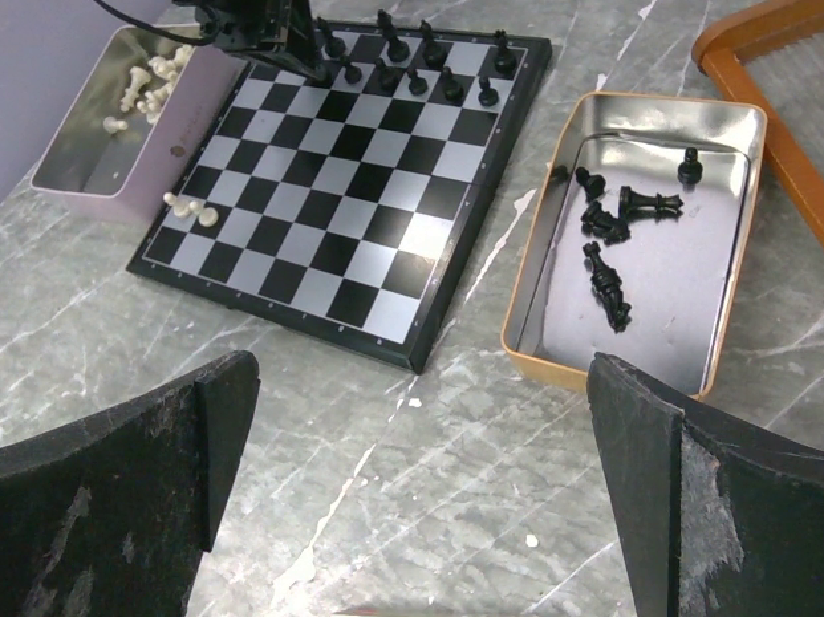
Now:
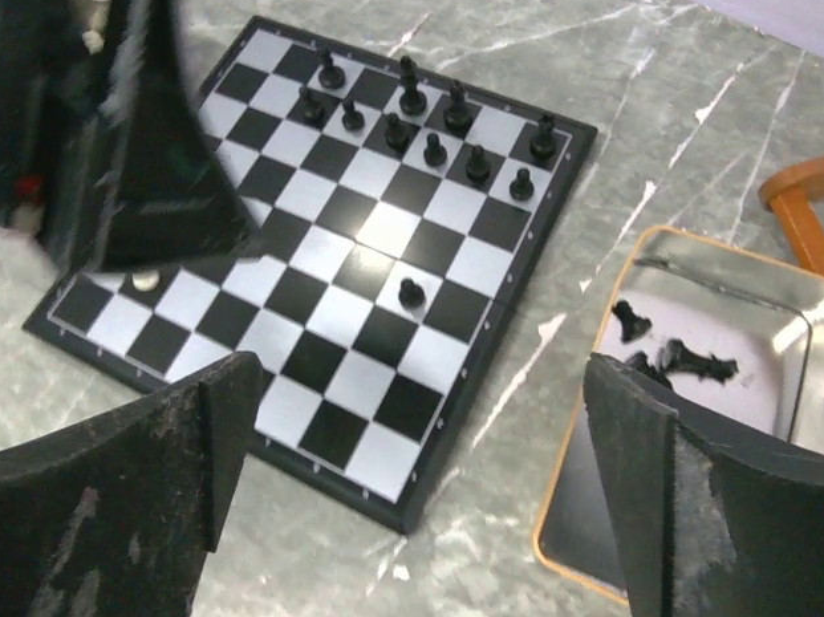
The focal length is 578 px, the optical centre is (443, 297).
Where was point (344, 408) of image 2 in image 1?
[359, 282]
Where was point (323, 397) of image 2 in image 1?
[343, 277]
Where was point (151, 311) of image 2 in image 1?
[214, 240]
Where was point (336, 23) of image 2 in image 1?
[338, 10]
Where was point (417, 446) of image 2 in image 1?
[417, 300]
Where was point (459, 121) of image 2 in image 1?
[435, 57]
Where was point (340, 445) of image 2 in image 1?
[358, 309]
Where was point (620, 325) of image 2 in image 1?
[580, 188]
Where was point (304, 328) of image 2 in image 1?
[326, 231]
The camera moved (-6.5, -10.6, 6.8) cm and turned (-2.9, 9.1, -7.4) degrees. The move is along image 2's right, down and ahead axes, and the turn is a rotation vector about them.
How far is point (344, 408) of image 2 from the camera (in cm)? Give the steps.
Same point in image 1: (359, 282)
Lens distortion: small
With the camera's turn undone = (359, 282) rotated by (2.9, -9.1, 7.4) degrees = (267, 234)
Parallax in y = 234 - 408 = -174 px
Pixels from centre = 234 - 297 = -63 px
Depth = (focal length * move down - pixels from centre * move ahead) / parallax = (578 * (-10.6) - (-63) * 6.8) / (-174) = (-6126.8 - (-428.4)) / (-174) = -5698.4 / (-174) = 32.7 cm
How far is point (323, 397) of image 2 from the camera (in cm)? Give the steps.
Same point in image 1: (343, 277)
Lens distortion: small
With the camera's turn undone = (343, 277) rotated by (2.9, -9.1, 7.4) degrees = (250, 227)
Parallax in y = 227 - 397 = -170 px
Pixels from centre = 227 - 297 = -70 px
Depth = (focal length * move down - pixels from centre * move ahead) / parallax = (578 * (-10.6) - (-70) * 6.8) / (-170) = (-6126.8 - (-476)) / (-170) = -5650.8 / (-170) = 33.2 cm
